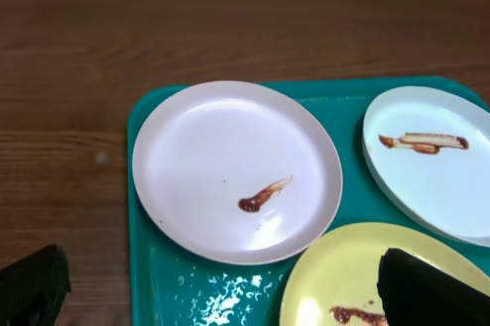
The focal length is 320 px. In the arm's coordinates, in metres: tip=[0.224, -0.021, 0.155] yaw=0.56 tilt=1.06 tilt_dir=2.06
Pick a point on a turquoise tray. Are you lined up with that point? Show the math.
Turquoise tray: at (192, 290)
Where the gripper would land if lowered straight down: (190, 322)
Error right in the picture ≈ 0.000 m
Error up in the picture ≈ 0.020 m
Picture right, in the arm's axes = (cos(yaw), sin(yaw)) = (cos(0.56), sin(0.56)) = (0.847, 0.531)
Picture up, in the arm's axes = (-sin(yaw), cos(yaw)) = (-0.531, 0.847)
Move = error right × picture right + error up × picture up = 0.000 × (0.847, 0.531) + 0.020 × (-0.531, 0.847) = (-0.011, 0.017) m
Target = tip + move = (0.224, -0.021) + (-0.011, 0.017) = (0.213, -0.004) m
Length of the move = √((-0.011)² + 0.017²) = 0.02025 m
Lined up (within 0.02 m)? 0.02025 ≥ 0.02, so no
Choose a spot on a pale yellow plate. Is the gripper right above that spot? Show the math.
Pale yellow plate: at (335, 271)
Where the gripper would land if lowered straight down: (190, 322)
Error right in the picture ≈ 0.112 m
Error up in the picture ≈ 0.038 m
Picture right, in the arm's axes = (cos(yaw), sin(yaw)) = (cos(0.56), sin(0.56)) = (0.847, 0.531)
Picture up, in the arm's axes = (-sin(yaw), cos(yaw)) = (-0.531, 0.847)
Move = error right × picture right + error up × picture up = 0.112 × (0.847, 0.531) + 0.038 × (-0.531, 0.847) = (0.075, 0.092) m
Target = tip + move = (0.224, -0.021) + (0.075, 0.092) = (0.299, 0.071) m
Length of the move = √(0.075² + 0.092²) = 0.119 m
Lined up (within 0.02 m)? 0.119 ≥ 0.02, so no
